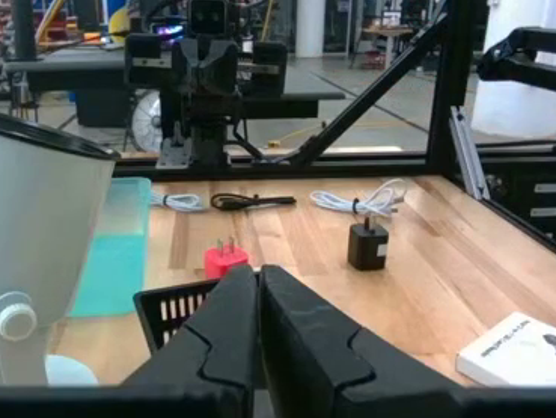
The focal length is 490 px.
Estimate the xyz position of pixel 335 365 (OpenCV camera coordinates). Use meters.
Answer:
(0.007, 0.020, 0.065)

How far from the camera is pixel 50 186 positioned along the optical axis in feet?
0.73

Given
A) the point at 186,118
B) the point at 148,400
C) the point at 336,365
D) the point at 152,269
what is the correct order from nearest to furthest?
the point at 148,400 → the point at 336,365 → the point at 152,269 → the point at 186,118

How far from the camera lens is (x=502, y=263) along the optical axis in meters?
0.54

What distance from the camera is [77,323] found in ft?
1.34

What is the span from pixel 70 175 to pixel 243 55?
14.88 inches

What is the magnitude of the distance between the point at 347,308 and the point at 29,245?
296 mm

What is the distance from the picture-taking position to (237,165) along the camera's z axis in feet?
2.58

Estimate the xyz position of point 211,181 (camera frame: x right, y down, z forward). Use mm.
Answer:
(-106, -42, 756)

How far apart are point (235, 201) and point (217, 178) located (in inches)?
4.80

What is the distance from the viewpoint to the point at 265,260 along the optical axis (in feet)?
1.73

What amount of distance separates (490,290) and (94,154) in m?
0.39

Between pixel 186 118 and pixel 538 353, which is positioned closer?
pixel 538 353

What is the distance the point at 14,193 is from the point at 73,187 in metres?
0.03

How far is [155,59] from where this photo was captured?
56.6 centimetres

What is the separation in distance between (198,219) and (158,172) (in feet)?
0.58

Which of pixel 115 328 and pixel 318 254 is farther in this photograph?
pixel 318 254

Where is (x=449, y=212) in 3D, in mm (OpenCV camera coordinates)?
(218, 3, 665)

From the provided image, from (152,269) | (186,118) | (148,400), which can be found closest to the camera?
(148,400)

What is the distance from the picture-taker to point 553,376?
1.157ft

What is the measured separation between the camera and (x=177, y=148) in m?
0.79

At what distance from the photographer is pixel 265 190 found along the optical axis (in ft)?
2.39
